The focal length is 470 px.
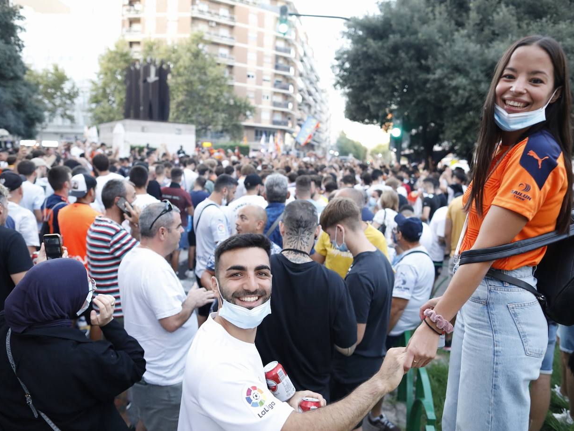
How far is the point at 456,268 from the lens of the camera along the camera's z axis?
2033 mm

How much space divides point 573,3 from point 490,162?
53.7 feet

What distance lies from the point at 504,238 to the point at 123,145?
3042 centimetres

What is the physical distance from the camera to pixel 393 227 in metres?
6.30

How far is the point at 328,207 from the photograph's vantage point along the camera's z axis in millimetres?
3763

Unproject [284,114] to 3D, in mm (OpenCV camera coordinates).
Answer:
(-466, -17155, 78945)

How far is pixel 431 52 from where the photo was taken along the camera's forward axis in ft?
53.5

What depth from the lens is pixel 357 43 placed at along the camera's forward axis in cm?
1774

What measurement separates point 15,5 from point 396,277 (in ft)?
20.4

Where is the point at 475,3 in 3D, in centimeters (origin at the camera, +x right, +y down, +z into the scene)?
(626, -707, 1547)

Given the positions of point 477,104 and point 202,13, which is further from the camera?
point 202,13

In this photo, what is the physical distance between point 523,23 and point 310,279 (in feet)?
50.0

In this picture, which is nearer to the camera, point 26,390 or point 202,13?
point 26,390

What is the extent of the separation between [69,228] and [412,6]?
1547 cm

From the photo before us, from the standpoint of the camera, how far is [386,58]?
16719 millimetres

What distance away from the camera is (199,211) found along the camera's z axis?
6.43 meters

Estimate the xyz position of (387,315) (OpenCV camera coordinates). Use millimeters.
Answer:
(813, 811, 3759)

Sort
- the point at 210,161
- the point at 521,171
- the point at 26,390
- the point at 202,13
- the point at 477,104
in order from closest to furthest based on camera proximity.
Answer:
the point at 521,171 → the point at 26,390 → the point at 210,161 → the point at 477,104 → the point at 202,13

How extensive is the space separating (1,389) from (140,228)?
4.99 ft

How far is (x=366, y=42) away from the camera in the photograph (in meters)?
17.2

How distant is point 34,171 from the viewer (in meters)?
7.49

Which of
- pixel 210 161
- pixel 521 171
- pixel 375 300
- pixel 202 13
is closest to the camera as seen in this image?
pixel 521 171

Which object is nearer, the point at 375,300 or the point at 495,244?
the point at 495,244
